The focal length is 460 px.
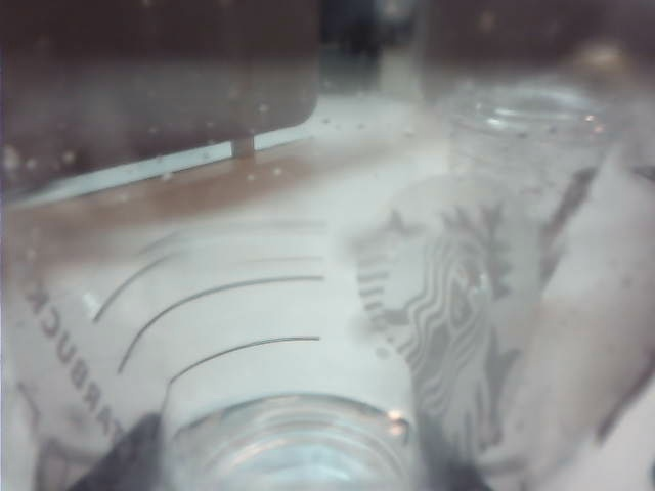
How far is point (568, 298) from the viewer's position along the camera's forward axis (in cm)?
29.3

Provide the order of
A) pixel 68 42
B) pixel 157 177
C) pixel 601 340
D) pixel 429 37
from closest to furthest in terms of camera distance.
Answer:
pixel 601 340 → pixel 68 42 → pixel 157 177 → pixel 429 37

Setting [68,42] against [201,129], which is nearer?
[68,42]

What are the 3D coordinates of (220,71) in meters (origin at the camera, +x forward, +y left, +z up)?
(0.436, 0.108, 0.164)

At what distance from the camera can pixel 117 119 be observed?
0.386 m

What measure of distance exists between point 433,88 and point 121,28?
18.62 inches

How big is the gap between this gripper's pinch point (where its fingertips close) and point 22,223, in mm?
342

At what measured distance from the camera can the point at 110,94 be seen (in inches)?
14.65

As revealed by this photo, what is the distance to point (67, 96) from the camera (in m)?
0.349

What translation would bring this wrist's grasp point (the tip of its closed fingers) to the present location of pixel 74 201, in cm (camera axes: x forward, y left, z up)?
(28.9, 20.6, 7.6)

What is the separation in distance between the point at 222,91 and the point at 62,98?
0.143m

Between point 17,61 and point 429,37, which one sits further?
point 429,37

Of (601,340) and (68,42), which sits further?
(68,42)

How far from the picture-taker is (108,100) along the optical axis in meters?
0.374

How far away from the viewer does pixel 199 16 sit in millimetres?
397

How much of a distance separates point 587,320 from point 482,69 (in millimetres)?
590

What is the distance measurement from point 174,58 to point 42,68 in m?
0.104

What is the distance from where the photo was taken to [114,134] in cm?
39.0

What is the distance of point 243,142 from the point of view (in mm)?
496

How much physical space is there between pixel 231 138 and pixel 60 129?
0.532 feet

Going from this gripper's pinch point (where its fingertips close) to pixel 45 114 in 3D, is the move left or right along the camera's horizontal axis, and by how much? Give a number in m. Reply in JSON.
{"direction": "left", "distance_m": 0.205}

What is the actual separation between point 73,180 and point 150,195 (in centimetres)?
6.0

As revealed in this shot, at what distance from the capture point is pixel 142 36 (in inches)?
14.57

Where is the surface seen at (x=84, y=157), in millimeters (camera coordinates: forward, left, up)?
(380, 205, 73)

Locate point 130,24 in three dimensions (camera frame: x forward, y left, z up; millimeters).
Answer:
(359, 158, 171)

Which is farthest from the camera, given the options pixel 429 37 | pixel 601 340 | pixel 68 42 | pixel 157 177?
pixel 429 37
